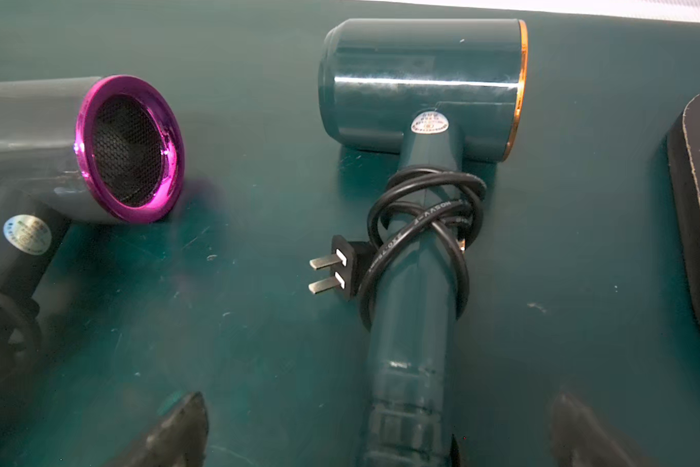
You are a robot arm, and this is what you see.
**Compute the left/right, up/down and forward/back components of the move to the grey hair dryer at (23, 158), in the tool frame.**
178 mm to the left, 33 mm up, 104 mm forward

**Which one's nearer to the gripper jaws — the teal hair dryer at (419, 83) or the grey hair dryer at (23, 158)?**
the teal hair dryer

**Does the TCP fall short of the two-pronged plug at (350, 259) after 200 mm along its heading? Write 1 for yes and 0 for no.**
0

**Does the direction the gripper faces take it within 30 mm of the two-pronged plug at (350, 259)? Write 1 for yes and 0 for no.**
1

